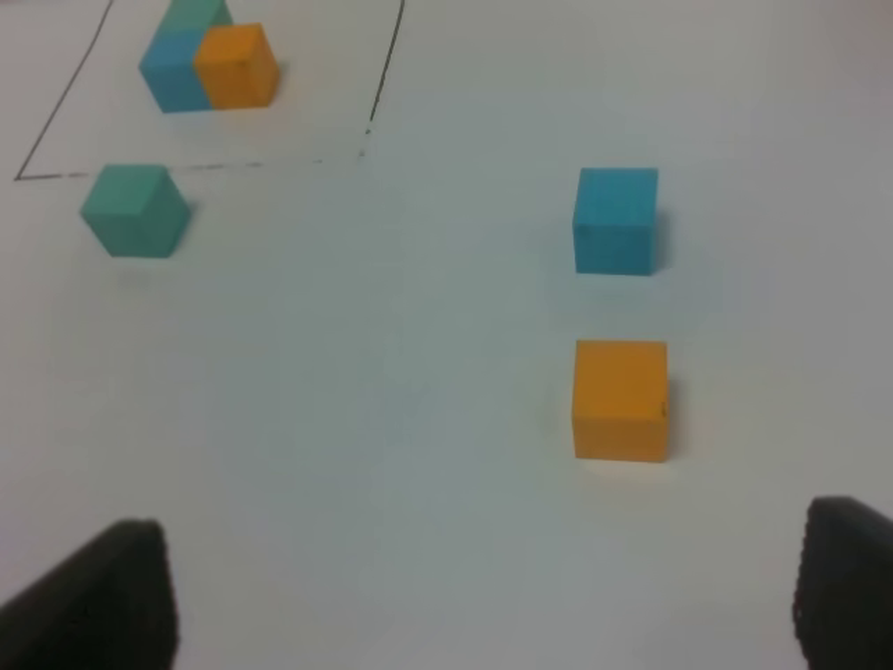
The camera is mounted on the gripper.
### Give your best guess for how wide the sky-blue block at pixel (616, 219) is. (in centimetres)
My estimate is 3.9 centimetres.

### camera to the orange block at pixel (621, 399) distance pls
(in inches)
Estimated at 13.9 inches.

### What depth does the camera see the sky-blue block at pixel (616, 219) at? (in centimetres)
Approximately 40.7 centimetres.

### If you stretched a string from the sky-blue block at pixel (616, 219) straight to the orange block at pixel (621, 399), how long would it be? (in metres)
That's roughly 0.100 metres.

